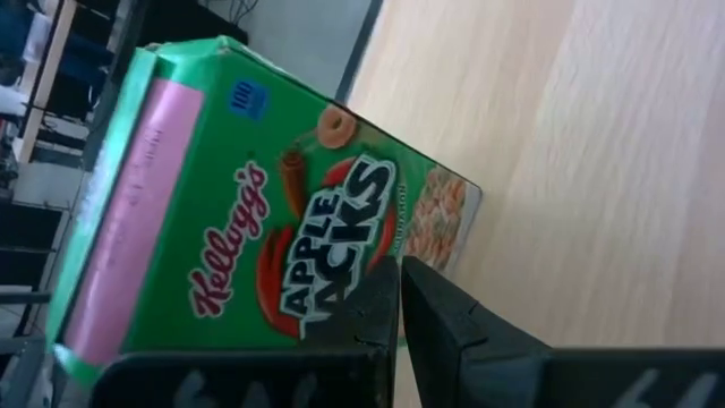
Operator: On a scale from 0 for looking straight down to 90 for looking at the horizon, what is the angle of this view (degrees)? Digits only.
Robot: 40
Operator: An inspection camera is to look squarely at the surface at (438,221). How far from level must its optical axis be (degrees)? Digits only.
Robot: 9
